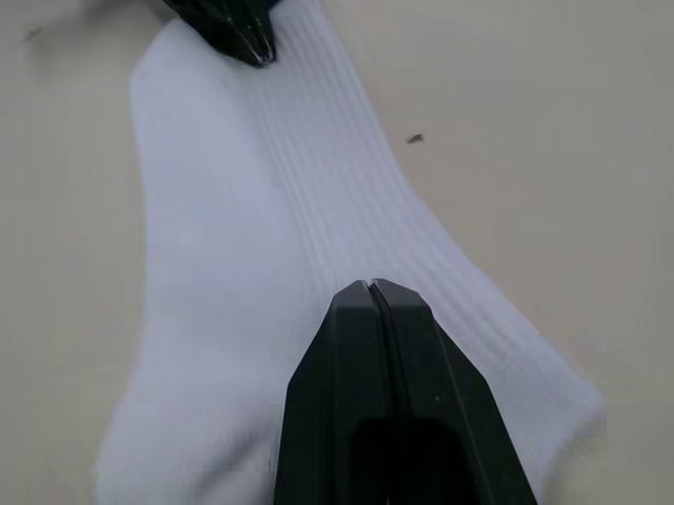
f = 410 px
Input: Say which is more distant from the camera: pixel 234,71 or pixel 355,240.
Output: Pixel 234,71
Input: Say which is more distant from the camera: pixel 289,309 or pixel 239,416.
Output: Pixel 289,309
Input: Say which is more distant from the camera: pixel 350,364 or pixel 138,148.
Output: Pixel 138,148
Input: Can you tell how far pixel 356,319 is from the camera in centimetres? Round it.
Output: About 7 cm
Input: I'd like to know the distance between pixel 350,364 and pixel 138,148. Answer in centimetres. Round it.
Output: About 11 cm
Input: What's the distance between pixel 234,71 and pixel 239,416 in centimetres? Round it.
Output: About 12 cm
